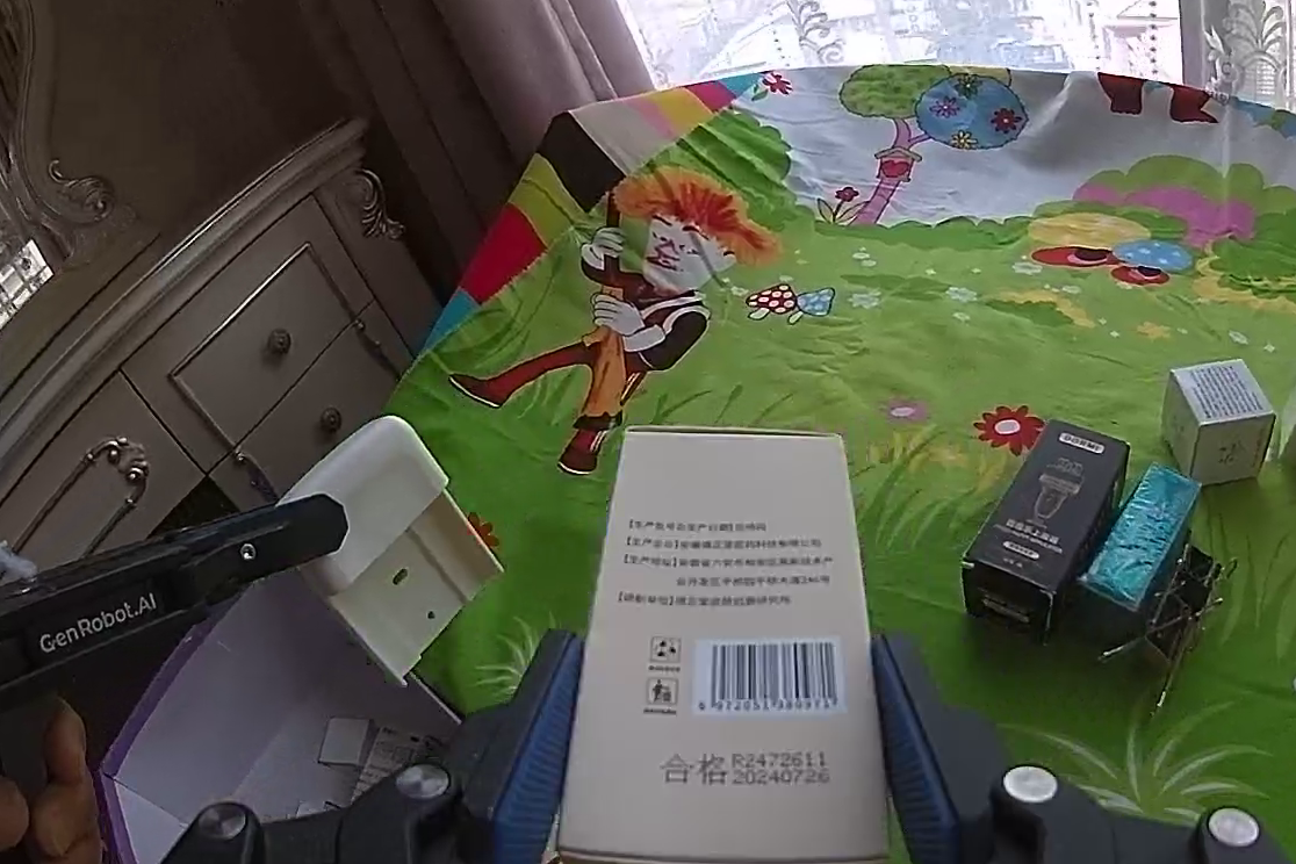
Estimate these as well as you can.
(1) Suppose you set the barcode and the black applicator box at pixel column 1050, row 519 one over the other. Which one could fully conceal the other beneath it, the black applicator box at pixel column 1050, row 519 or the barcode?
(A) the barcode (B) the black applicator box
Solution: B
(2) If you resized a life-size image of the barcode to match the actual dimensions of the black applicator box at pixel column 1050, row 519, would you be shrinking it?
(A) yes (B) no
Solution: B
